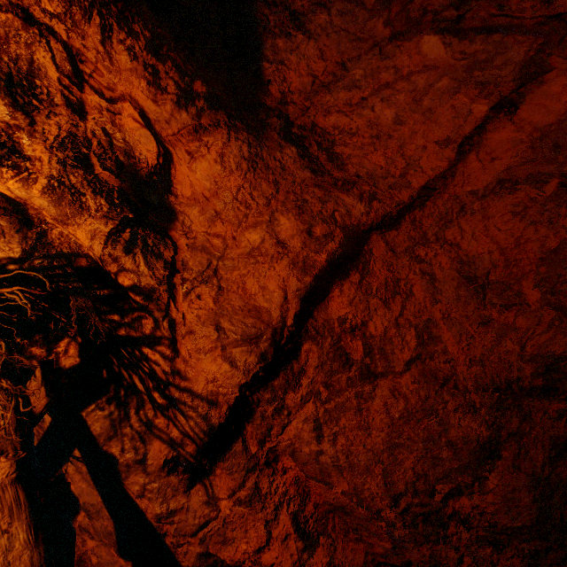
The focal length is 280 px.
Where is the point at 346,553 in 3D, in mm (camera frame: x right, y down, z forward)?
(356, 1517, 1595)

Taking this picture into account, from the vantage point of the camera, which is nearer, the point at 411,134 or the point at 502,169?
the point at 502,169

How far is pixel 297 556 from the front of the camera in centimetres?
157

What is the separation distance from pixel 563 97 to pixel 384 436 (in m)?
1.84

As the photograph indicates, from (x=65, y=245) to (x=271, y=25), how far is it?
1935mm

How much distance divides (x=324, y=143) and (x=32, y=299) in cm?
230

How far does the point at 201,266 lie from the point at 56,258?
840 millimetres

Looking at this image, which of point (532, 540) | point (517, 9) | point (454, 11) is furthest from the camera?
point (454, 11)

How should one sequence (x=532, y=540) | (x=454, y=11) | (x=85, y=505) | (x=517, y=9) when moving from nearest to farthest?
(x=532, y=540), (x=517, y=9), (x=454, y=11), (x=85, y=505)

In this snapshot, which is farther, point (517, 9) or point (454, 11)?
point (454, 11)

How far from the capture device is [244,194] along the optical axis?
5.38ft

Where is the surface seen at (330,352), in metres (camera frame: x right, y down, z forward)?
(0.26, 0.38, 1.56)

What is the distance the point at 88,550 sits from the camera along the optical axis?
2.19m

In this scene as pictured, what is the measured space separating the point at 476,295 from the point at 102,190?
2147mm

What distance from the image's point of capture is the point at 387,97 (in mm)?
1652

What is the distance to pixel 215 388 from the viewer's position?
167 centimetres

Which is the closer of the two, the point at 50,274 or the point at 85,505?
the point at 50,274

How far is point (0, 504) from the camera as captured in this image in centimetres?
145

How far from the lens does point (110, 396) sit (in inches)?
79.0

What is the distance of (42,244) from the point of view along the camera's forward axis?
68.2 inches

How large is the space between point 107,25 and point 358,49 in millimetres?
1373

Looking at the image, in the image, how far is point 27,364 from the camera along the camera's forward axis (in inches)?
78.9

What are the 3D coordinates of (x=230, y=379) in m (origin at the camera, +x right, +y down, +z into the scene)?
(-0.30, 0.55, 1.62)
